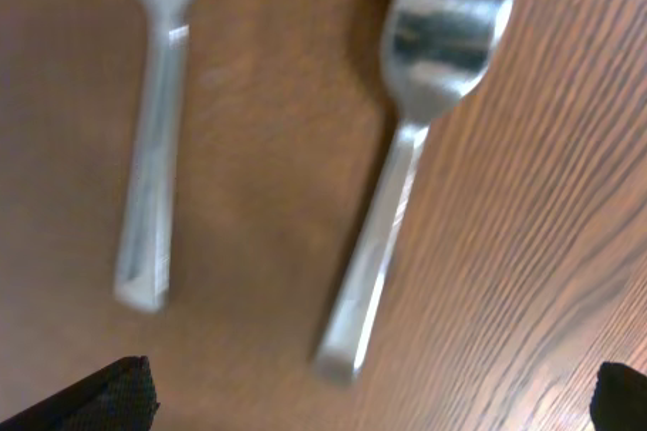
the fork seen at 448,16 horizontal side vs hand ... right
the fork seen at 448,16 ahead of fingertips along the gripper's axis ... 2.3 in
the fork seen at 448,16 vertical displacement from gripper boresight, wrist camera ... 2.7 in up
